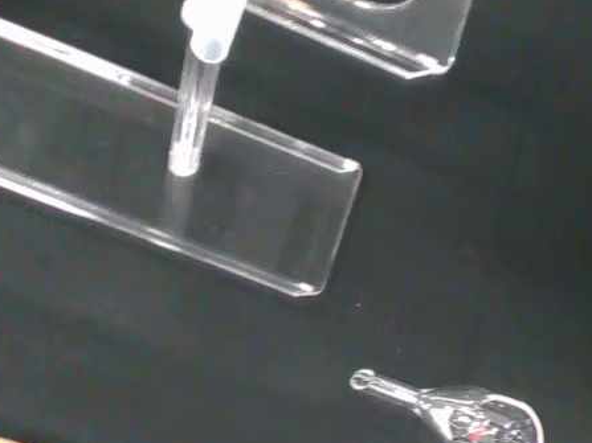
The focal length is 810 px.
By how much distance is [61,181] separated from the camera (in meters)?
0.452

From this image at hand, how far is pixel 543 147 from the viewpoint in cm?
54.7

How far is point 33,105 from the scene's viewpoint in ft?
1.548

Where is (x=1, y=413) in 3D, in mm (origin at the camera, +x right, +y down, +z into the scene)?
(-139, 91, 388)

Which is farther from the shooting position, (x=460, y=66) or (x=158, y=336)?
(x=460, y=66)

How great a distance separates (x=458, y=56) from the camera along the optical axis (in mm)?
570

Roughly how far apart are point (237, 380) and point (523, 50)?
0.330 m

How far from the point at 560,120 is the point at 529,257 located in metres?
0.118

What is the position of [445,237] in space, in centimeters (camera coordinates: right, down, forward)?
(9.2, 1.0, 49.3)

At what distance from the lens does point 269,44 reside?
536 mm

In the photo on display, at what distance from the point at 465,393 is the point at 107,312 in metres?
0.196

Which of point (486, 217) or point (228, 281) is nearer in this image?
point (228, 281)

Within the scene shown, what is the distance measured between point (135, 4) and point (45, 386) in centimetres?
25.4

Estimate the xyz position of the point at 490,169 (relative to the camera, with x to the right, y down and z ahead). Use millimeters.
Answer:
(127, -34, 528)

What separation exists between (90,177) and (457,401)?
237mm

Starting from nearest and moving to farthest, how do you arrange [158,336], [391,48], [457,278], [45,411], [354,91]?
[391,48], [45,411], [158,336], [457,278], [354,91]

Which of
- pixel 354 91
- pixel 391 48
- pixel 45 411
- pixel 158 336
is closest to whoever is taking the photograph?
pixel 391 48

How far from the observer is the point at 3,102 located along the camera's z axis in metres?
0.469

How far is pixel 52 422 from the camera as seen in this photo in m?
0.390

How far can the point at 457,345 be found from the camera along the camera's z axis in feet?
1.505

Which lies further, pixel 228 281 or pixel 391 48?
pixel 228 281

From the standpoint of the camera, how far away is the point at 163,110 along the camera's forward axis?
0.490 m

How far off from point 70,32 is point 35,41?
0.022m
